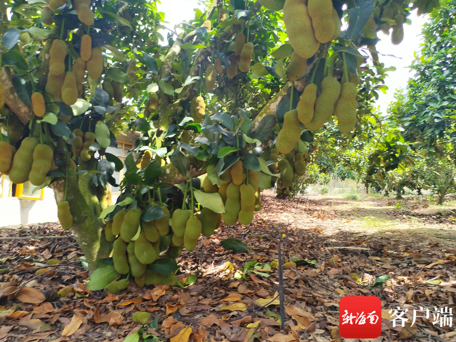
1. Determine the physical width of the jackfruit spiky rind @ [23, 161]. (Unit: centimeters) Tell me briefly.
The span of the jackfruit spiky rind @ [23, 161] from edge to edge is 11.2 centimeters.
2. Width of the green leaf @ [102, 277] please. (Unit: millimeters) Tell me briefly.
Width-wise, the green leaf @ [102, 277] comes in at 111 millimeters.
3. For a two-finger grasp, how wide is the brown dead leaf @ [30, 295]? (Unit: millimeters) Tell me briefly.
The true width of the brown dead leaf @ [30, 295] is 92 millimeters.
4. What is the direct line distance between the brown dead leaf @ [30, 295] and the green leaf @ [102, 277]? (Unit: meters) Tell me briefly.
The brown dead leaf @ [30, 295] and the green leaf @ [102, 277] are 0.431 meters apart.
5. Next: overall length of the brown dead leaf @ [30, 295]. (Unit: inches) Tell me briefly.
The maximum extent of the brown dead leaf @ [30, 295] is roughly 6.7 inches.
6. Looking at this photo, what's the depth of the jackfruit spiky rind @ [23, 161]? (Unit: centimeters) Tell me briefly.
Relative to the camera, the jackfruit spiky rind @ [23, 161] sits at a depth of 204.1 centimeters.
